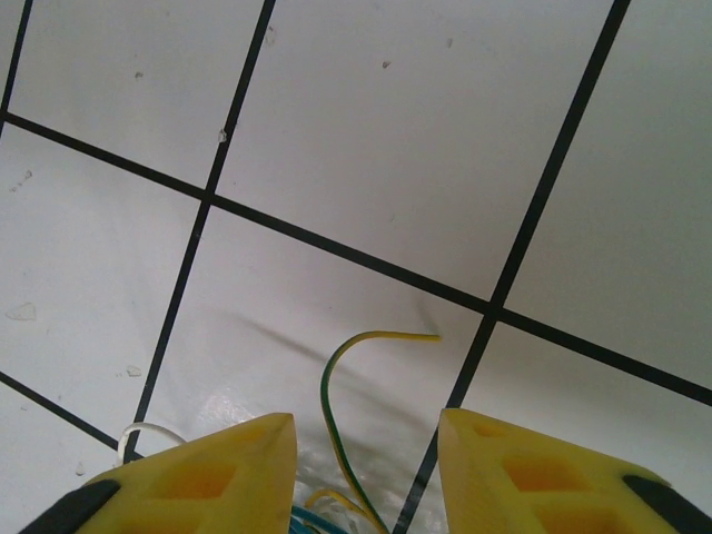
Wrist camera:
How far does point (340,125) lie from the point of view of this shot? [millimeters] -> 135
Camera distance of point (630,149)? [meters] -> 0.115
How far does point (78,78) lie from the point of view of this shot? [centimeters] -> 16.2
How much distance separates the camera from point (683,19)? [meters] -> 0.110
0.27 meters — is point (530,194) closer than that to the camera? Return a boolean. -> True
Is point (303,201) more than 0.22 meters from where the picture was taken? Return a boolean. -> False
